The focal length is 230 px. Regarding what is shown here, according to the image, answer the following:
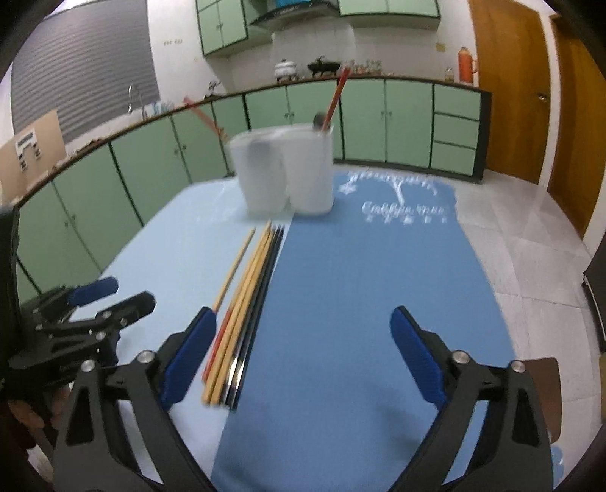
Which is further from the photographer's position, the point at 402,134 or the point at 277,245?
the point at 402,134

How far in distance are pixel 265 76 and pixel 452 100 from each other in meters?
1.991

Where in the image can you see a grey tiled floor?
[537,235]

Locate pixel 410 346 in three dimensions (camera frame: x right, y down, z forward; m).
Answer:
(0.045, 0.042, 0.084)

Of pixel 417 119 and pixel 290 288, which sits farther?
pixel 417 119

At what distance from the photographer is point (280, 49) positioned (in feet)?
6.006

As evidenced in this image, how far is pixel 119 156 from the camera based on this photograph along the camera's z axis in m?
1.022

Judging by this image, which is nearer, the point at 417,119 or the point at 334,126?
the point at 417,119

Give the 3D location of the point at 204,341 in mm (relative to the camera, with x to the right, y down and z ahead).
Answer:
(-45, 43, 92)

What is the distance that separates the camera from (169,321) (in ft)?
0.713

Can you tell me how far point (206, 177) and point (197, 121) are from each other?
0.480 m

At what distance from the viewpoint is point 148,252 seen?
32.9 centimetres

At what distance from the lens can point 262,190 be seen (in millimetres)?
340

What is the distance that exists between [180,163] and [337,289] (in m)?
1.666

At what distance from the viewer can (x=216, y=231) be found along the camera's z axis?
1.130ft

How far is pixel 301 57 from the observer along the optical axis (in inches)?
72.08

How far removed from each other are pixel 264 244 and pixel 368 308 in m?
0.157

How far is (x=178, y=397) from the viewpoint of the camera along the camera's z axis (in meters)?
0.062
